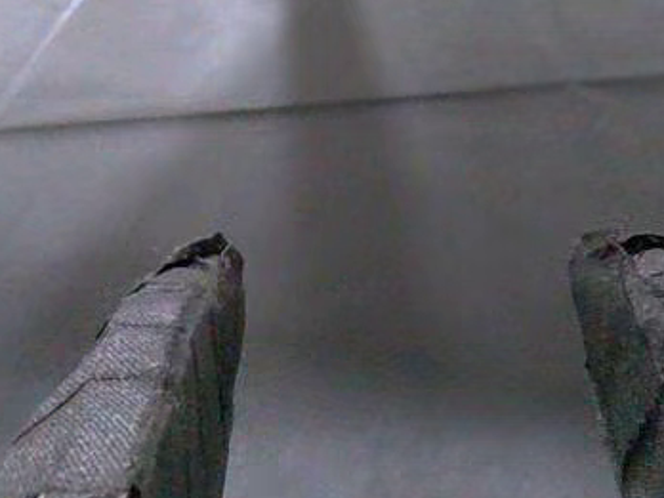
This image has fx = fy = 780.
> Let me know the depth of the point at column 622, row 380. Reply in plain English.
I'd estimate 8.3 cm.
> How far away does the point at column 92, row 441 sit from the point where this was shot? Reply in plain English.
6.5 cm.
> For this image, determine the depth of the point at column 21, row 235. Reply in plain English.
I'd estimate 30.1 cm.
